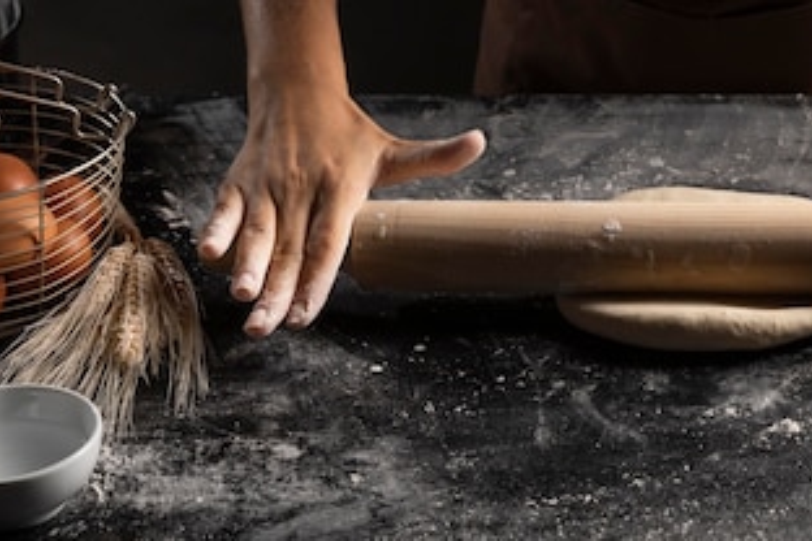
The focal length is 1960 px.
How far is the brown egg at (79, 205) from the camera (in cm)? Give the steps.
Edge pixels: (45, 195), (105, 195)
Real size ≈ 4.3 cm
Size in the image = 105 - 45 = 60 px
Distance from the camera = focal length * real size / size in the image = 1960 * 4.3 / 60 = 140.5 cm
